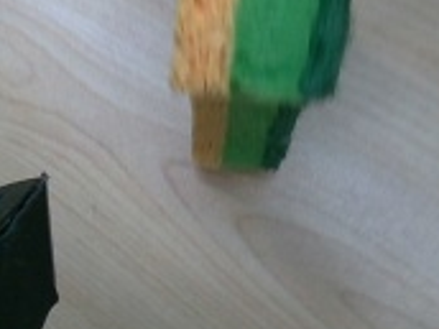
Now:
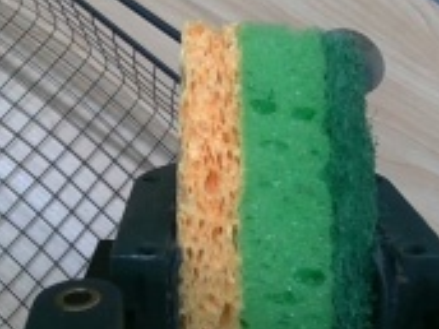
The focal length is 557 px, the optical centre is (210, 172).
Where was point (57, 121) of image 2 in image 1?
out of view
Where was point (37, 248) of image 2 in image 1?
out of view
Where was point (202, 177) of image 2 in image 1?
moved
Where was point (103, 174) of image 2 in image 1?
out of view
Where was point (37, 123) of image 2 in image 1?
out of view
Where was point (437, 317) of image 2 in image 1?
on the gripper
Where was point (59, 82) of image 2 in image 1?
out of view
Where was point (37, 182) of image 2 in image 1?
out of view
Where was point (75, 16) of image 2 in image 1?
out of view
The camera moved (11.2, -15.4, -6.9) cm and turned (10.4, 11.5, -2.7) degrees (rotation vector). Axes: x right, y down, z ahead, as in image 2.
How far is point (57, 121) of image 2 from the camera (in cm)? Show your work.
Match in image 1: out of view, so can't triangulate
Depth ≈ 31.8 cm
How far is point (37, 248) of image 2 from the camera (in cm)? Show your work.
Match in image 1: out of view, so can't triangulate
Depth ≈ 29.5 cm
